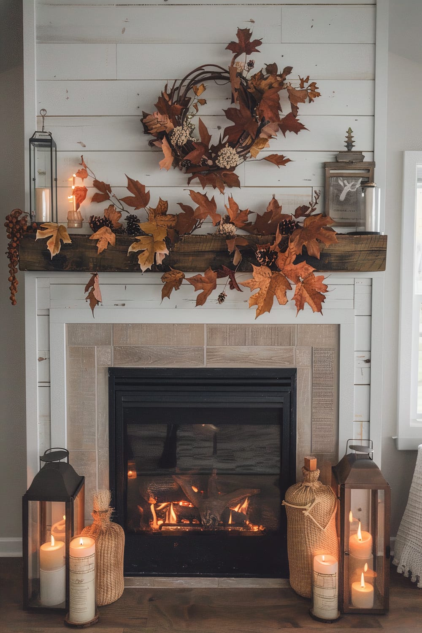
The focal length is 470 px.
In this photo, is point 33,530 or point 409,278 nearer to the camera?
point 33,530

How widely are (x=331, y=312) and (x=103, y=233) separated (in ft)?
3.18

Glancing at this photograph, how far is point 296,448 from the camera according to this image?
199 centimetres

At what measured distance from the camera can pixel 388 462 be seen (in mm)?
2318

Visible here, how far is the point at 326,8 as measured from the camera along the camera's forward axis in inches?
74.6

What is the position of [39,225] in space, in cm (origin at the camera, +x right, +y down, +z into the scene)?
(-68, -36, 187)

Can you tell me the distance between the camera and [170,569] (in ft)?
6.56

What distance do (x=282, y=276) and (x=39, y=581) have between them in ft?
4.89

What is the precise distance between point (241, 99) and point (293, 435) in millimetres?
1377

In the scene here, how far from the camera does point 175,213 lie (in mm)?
1938

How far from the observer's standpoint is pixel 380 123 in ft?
6.26

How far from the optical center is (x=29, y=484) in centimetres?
199

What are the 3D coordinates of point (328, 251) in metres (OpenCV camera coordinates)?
(0.46, -0.26, 1.84)

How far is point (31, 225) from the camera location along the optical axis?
188 centimetres

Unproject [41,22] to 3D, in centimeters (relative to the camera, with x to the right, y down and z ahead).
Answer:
(-69, -119, 190)

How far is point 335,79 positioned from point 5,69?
4.96ft

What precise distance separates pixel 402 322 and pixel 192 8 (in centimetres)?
166

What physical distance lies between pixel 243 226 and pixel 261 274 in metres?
0.23

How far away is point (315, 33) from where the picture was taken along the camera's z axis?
6.23 feet

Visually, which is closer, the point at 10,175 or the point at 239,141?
the point at 239,141

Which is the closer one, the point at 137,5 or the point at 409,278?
the point at 137,5
